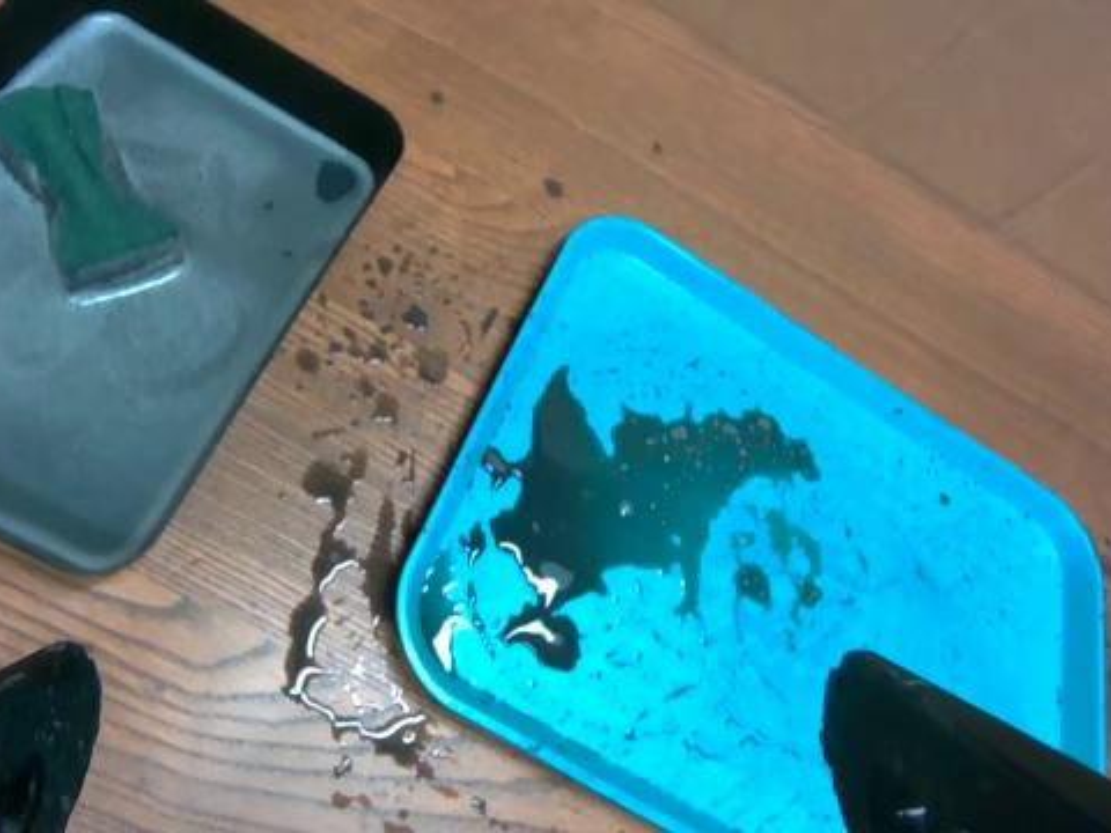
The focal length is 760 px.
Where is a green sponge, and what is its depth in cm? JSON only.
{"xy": [116, 241], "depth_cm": 34.0}
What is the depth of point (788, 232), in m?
0.53
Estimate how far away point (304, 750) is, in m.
0.30
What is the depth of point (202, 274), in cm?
35.8
